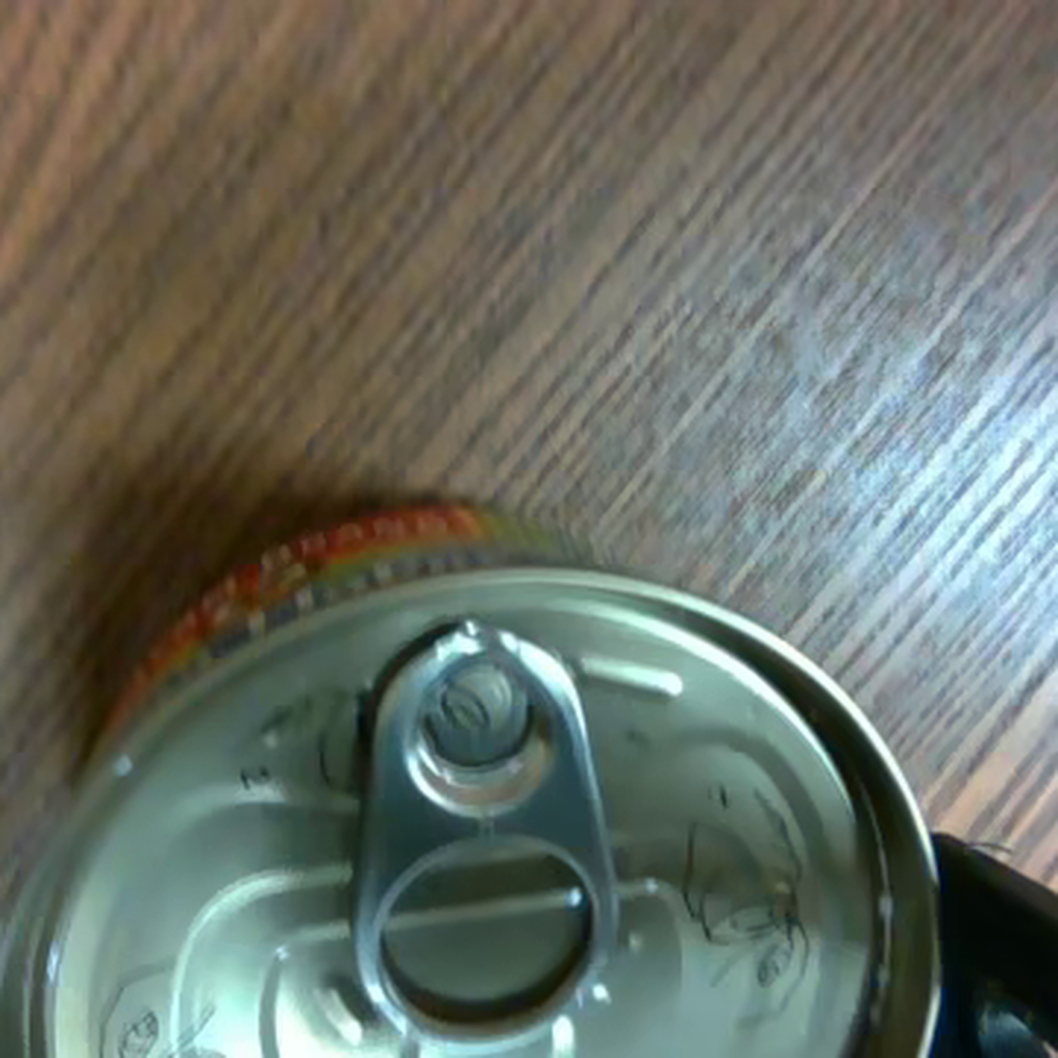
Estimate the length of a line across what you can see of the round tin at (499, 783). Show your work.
Real size ≈ 6.5 cm
Opposite edges: (83, 783), (903, 783)
Apparent size = 903 - 83 = 820 px
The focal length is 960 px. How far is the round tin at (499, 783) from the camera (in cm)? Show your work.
Distance = focal length * real size / apparent size = 960 * 6.5 / 820 = 7.6 cm
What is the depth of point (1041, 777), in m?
0.119
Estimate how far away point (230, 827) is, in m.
0.072
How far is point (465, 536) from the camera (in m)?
0.085
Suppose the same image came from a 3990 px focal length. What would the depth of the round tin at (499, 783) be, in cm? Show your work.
Distance = focal length * real size / apparent size = 3990 * 6.5 / 820 = 31.6 cm
